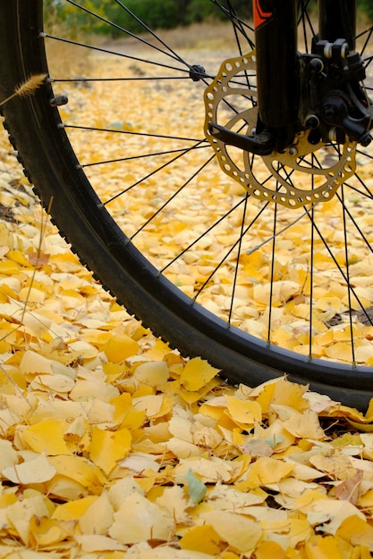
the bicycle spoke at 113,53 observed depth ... 1053 mm
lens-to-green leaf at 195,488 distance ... 928 mm
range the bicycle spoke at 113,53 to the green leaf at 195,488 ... 426 mm
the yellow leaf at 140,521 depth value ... 879 mm
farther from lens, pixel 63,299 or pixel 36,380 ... Pixel 63,299
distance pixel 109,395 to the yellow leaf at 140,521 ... 213 mm
